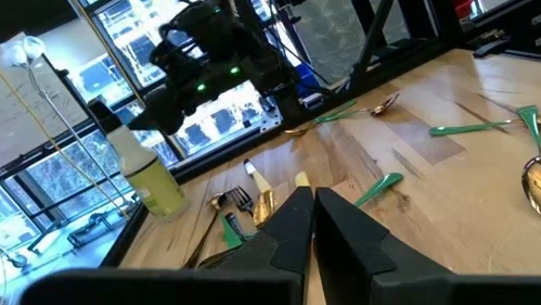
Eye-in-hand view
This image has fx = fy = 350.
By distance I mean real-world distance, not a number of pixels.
How distant is the spot at (336,93) from the spot at (489,185)?
Answer:
They're about 487 millimetres apart.
Which is closer: the spot at (311,208), the spot at (113,259)?
Answer:
Looks like the spot at (311,208).
How far off is the spot at (336,93) from whoever took this picture?
Answer:
It's roughly 809 millimetres from the lens.
